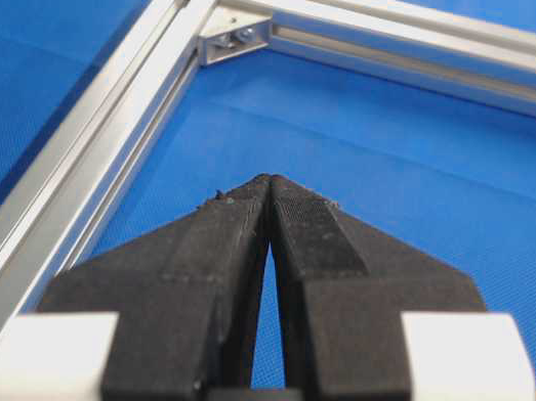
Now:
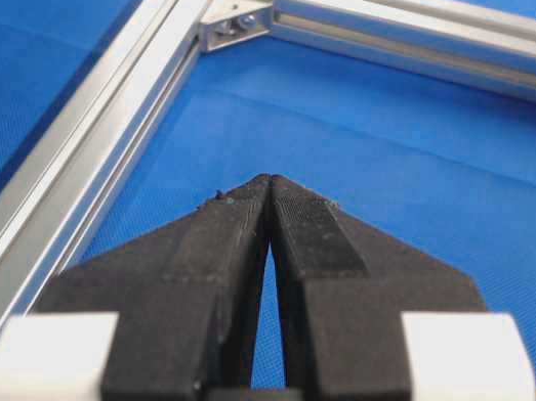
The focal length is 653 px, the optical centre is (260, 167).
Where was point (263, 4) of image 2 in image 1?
[262, 18]
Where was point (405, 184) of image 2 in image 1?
[405, 198]
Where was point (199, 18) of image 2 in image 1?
[198, 32]
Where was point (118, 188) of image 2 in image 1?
[117, 202]
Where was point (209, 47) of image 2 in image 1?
[208, 60]
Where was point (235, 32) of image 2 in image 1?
[234, 45]
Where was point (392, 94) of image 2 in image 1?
[391, 108]
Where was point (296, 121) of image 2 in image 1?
[296, 134]
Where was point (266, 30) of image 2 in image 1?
[265, 43]
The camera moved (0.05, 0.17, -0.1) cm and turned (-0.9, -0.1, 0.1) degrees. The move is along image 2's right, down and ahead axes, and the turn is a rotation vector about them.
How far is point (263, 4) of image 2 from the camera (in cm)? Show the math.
Match in image 1: (262, 18)
Lens distortion: small
Corrected for the turn = (262, 18) rotated by (0.9, 0.1, -0.1) degrees = (263, 7)
Disparity in y = 7 - 4 = 3 px, too small to triangulate
Depth by eye: about 33.3 cm
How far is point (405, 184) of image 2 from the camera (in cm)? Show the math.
Match in image 1: (405, 198)
Lens distortion: small
Corrected for the turn = (405, 198) rotated by (0.9, 0.1, -0.1) degrees = (406, 187)
Disparity in y = 187 - 184 = 3 px, too small to triangulate
Depth by eye: about 28.4 cm
